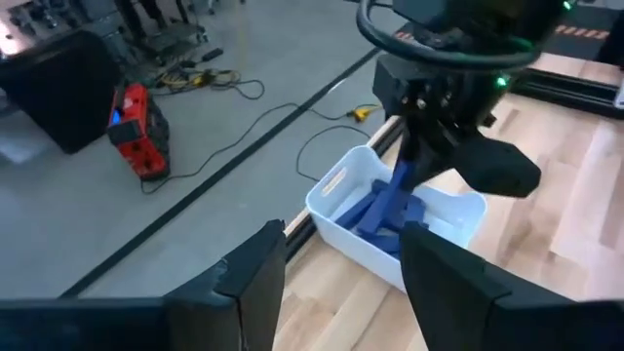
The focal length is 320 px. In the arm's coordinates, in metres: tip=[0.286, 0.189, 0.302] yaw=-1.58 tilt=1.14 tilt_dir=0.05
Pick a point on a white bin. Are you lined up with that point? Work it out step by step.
White bin: pixel (453, 214)
Spot straight below the gripper: below the picture
Offset right in the picture ≈ 0.143 m
Offset up in the picture ≈ 0.204 m
Picture right, in the arm's axes = (cos(yaw), sin(yaw)) = (cos(-1.58), sin(-1.58)) = (-0.009, -1.000)
Picture up, in the arm's axes = (-sin(yaw), cos(yaw)) = (1.000, -0.009)
Move = offset right * picture right + offset up * picture up = 0.143 * (-0.009, -1.000) + 0.204 * (1.000, -0.009) = (0.203, -0.145) m
Target = tip + move = (0.286, 0.189) + (0.203, -0.145) = (0.489, 0.044) m
Distance to move = sqrt(0.203^2 + (-0.145)^2) = 0.249 m
Lined up (within 0.02 m)? 0.249 >= 0.02, so no
